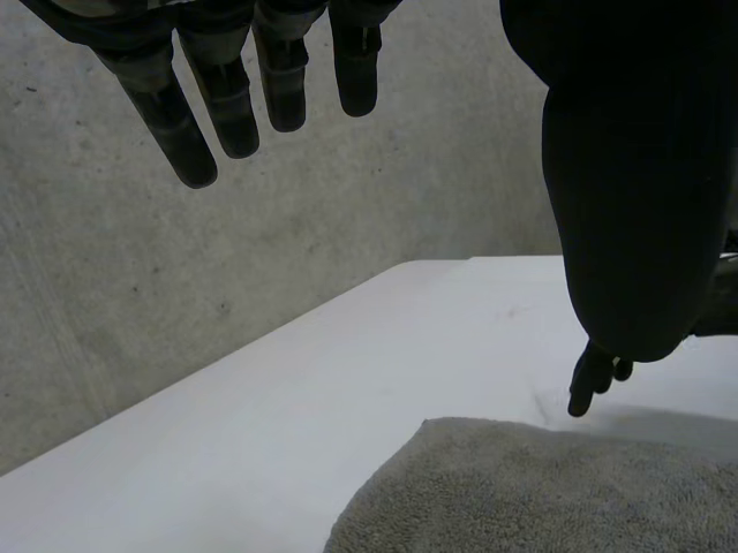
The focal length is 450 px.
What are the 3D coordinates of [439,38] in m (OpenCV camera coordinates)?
(0.170, -0.590, 1.096)

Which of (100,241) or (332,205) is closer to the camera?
(100,241)

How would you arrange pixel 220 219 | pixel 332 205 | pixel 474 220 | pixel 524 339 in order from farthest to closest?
pixel 474 220
pixel 332 205
pixel 220 219
pixel 524 339

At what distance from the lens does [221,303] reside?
729 mm

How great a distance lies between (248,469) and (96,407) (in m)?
0.32

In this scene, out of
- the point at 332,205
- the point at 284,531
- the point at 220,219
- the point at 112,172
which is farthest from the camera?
the point at 332,205

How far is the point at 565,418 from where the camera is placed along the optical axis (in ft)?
1.23

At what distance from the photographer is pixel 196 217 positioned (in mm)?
696

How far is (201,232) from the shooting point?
2.301ft

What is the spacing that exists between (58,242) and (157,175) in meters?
0.16

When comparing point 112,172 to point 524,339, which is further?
point 112,172

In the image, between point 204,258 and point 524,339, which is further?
point 204,258

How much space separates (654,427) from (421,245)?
768 mm

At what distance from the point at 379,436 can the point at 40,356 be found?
0.45m

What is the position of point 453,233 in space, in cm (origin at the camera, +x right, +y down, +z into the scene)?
(21.4, -12.1, 116.3)

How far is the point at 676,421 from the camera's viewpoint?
0.34 m

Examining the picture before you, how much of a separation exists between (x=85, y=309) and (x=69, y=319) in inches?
0.87

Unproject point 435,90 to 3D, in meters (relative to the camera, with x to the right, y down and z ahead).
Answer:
(0.158, -0.461, 1.093)

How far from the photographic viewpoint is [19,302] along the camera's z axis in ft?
1.79

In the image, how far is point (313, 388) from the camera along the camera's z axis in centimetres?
53.8

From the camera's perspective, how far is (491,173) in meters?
1.28

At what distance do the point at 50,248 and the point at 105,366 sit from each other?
0.561ft

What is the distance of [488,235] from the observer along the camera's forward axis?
1.28m
